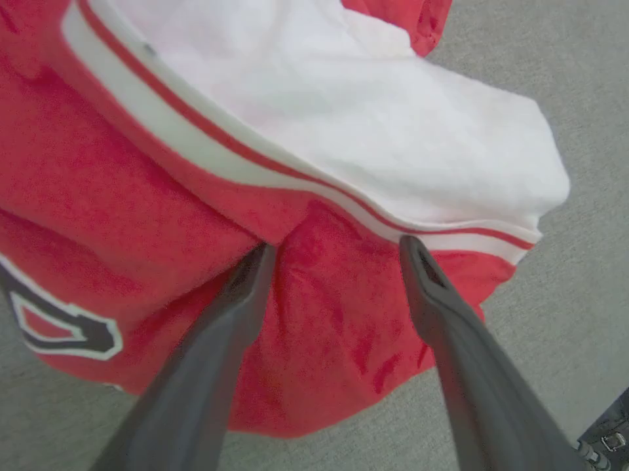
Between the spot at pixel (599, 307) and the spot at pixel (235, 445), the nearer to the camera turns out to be the spot at pixel (235, 445).
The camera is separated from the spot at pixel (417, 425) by 151 mm.
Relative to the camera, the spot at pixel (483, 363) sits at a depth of 64 mm.
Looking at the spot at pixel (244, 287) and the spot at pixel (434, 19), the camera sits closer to the spot at pixel (244, 287).
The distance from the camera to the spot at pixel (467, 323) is 73 mm.
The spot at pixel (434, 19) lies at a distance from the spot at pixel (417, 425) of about 201 mm.
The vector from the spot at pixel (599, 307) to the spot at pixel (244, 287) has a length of 234 mm.
